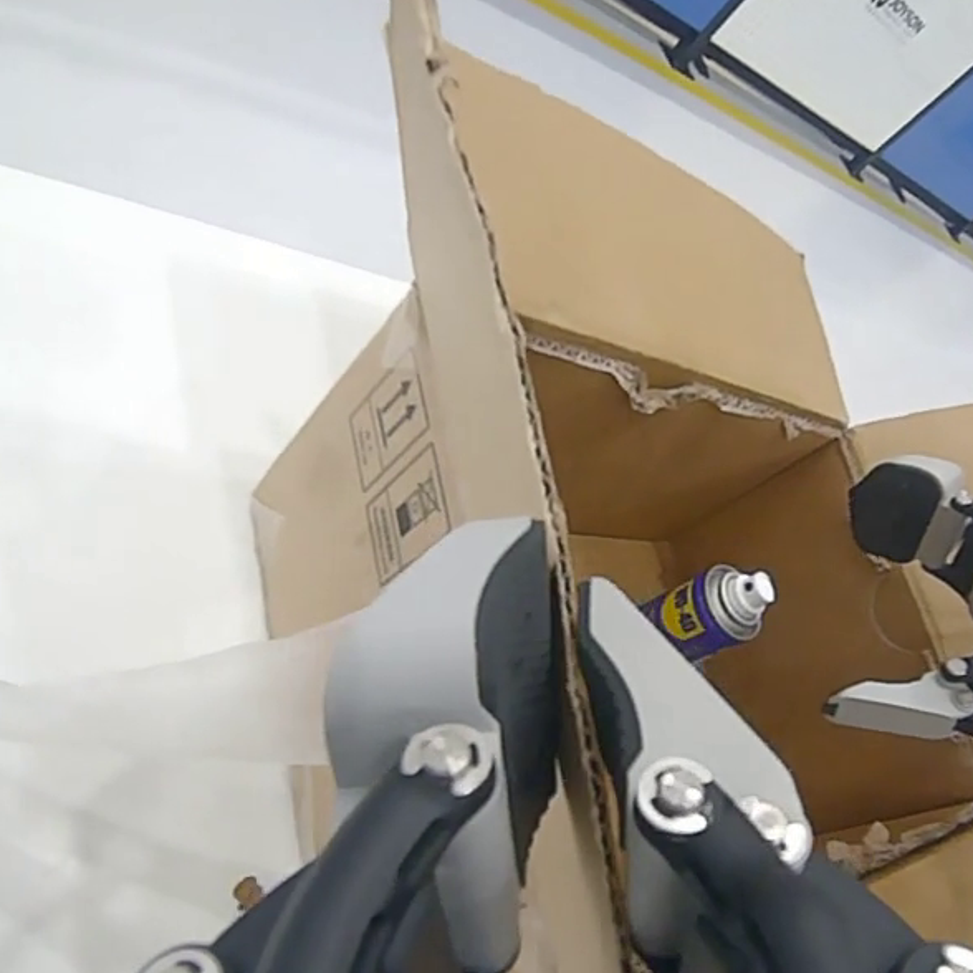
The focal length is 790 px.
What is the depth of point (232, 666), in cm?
33.3
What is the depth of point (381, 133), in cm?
158.7
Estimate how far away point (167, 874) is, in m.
0.298
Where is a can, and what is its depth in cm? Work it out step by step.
Position in the image: (718, 606)
Opposite edges: (696, 575), (734, 647)
Span in the image = √((734 - 696)² + (647 - 575)²) = 81 px
Physical span ≈ 4.4 cm
Depth = focal length · physical span / span in the image = 790 · 4.4 / 81 = 42.9 cm
